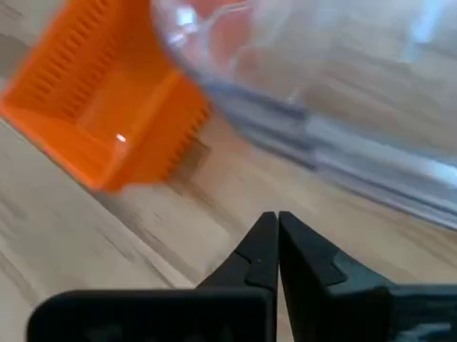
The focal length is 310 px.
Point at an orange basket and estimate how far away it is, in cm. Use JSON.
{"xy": [101, 101], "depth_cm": 26.3}
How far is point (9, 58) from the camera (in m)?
0.328
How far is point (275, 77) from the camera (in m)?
0.238
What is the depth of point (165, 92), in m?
0.174
